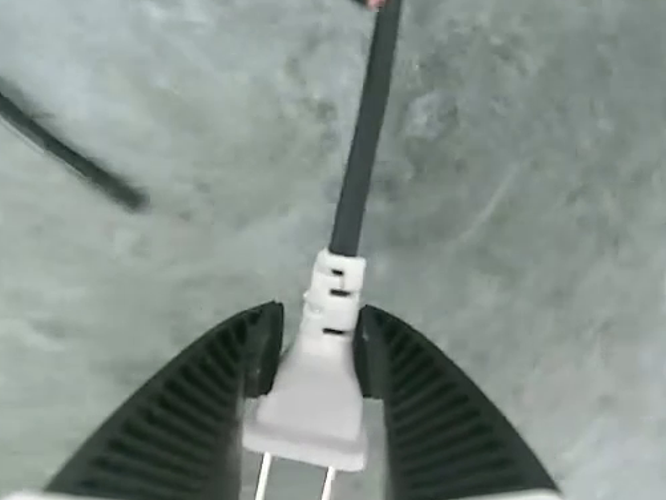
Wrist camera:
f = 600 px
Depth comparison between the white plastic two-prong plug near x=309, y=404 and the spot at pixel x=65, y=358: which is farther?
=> The spot at pixel x=65, y=358 is the more distant one.
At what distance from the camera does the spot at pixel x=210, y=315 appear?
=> Maybe 17.6cm.
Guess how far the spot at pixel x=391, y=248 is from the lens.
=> Roughly 16.7cm from the viewpoint.
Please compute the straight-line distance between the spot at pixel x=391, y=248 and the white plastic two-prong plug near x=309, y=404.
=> approx 5.9cm
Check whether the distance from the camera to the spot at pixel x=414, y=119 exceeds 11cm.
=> Yes
